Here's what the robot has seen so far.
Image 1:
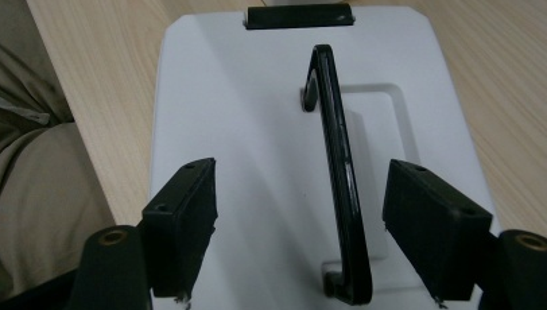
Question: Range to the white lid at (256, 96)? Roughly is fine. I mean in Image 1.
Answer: 0.17 m

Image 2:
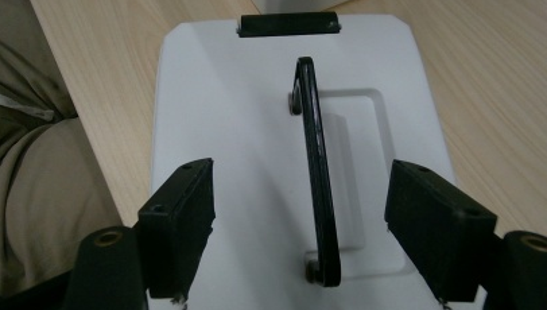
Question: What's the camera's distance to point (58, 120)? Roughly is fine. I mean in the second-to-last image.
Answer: 0.36 m

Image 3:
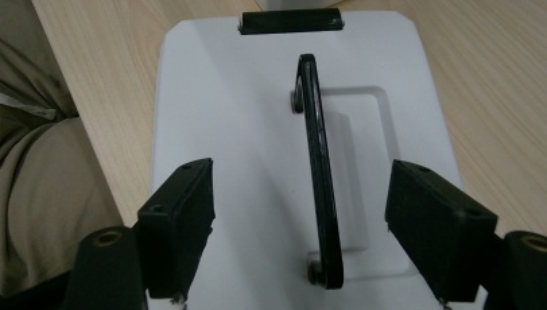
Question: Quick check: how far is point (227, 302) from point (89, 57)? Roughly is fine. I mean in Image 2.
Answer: 0.20 m

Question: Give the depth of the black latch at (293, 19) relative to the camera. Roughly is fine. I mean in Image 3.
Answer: 0.20 m

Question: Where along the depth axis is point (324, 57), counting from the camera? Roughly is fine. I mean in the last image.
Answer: 0.19 m

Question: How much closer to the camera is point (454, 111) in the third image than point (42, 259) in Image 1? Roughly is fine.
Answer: 0.03 m

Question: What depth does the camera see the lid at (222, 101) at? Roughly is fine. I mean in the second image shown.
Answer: 0.18 m

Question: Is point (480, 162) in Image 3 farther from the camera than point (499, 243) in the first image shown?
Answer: yes

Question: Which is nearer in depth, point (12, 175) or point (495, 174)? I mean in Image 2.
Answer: point (495, 174)

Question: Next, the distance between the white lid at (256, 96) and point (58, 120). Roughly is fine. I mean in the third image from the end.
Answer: 0.32 m

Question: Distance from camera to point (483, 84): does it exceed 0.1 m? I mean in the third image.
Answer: yes

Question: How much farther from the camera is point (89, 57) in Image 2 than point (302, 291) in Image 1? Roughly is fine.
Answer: 0.08 m

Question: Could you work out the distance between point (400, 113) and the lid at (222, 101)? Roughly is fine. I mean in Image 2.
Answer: 0.11 m

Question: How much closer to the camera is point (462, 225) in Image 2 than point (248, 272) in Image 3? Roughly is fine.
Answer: 0.08 m

